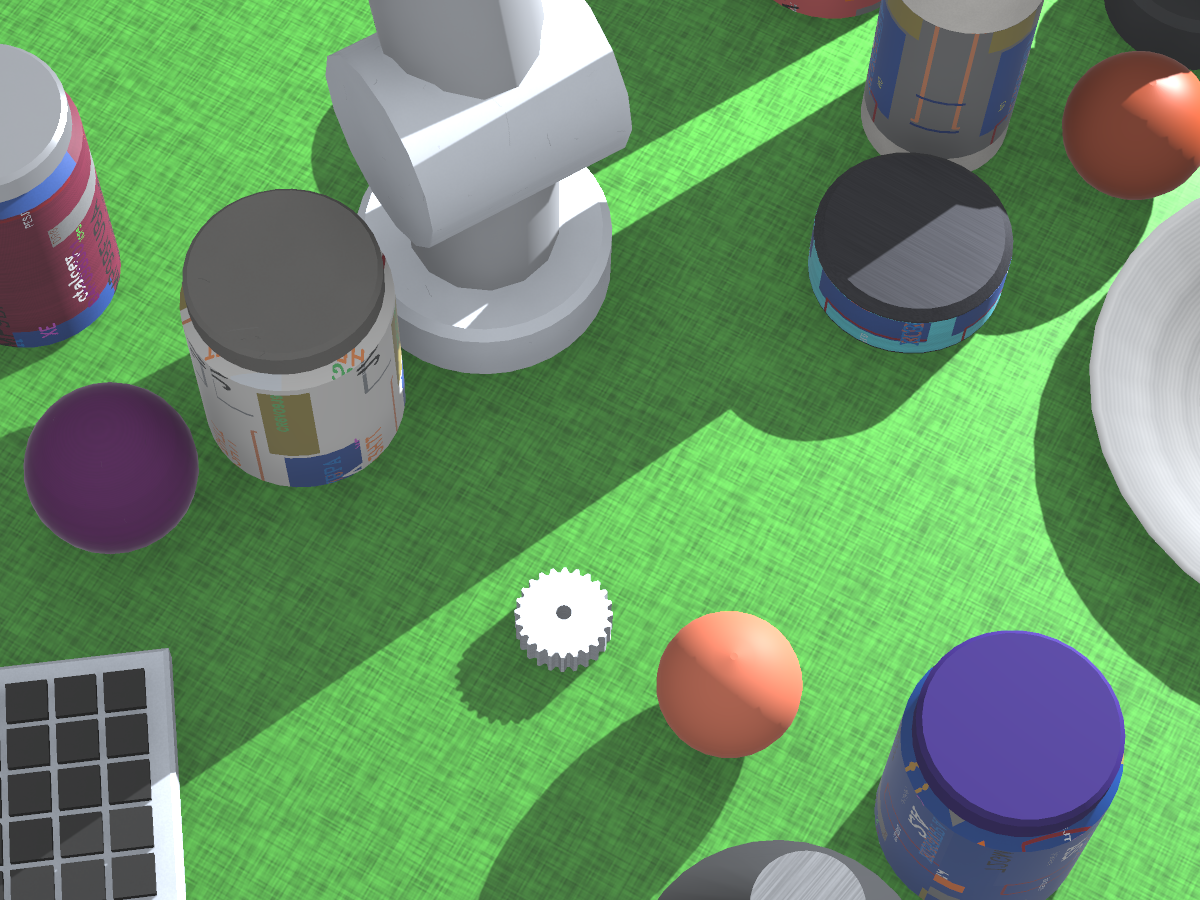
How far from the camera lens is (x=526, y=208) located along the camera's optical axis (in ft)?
3.286

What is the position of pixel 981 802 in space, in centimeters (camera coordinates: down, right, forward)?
(12.3, 13.3, 87.1)

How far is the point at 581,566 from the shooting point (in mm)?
1027

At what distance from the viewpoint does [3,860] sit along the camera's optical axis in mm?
951

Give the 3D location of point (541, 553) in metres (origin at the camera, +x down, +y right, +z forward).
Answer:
(0.043, -0.024, 1.030)

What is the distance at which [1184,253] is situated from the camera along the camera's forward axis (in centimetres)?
108.3

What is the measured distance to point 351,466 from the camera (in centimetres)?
103.1

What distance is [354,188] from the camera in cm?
110.9

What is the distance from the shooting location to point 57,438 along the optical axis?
3.205 feet

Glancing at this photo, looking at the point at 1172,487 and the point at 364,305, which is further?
the point at 1172,487

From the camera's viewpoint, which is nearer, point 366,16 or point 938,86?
point 938,86

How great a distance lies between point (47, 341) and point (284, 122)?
151 millimetres

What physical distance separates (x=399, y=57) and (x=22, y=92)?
0.517 ft

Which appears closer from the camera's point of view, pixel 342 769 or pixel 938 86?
pixel 342 769

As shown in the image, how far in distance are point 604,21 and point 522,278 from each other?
0.169 m

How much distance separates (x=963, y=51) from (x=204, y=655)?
396 mm

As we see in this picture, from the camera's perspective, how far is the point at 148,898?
946 mm
